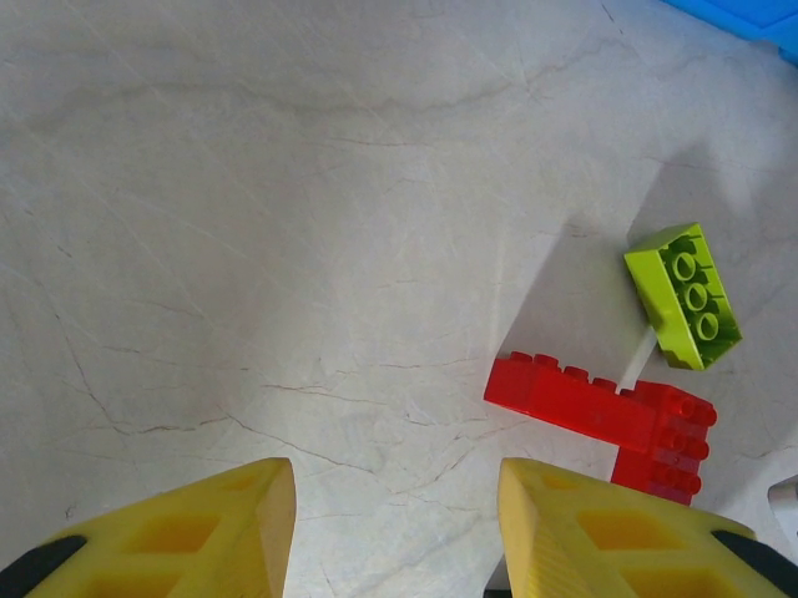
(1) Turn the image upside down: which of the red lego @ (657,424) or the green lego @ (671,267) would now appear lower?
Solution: the green lego
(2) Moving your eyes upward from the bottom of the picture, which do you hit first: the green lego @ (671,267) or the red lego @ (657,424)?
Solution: the red lego
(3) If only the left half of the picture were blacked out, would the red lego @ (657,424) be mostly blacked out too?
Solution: no
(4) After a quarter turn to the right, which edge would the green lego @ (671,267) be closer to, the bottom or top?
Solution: bottom
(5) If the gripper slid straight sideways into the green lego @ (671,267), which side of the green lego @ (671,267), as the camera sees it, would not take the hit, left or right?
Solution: right
